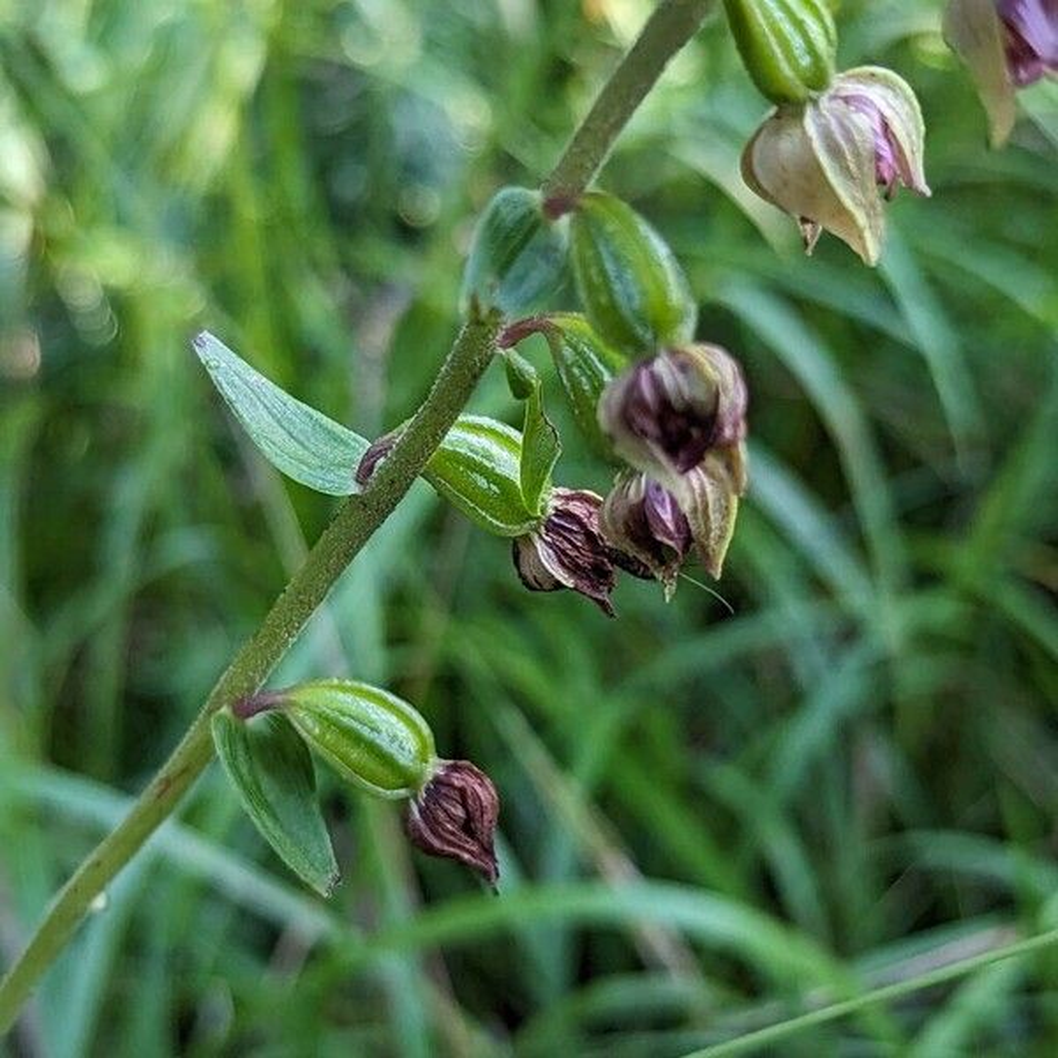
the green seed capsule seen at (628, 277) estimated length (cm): 1.0
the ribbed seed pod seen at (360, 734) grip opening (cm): 0.7
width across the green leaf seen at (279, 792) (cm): 0.5
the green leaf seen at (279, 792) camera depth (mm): 160
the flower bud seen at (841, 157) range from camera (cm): 14.6
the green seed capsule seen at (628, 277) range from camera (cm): 13.9
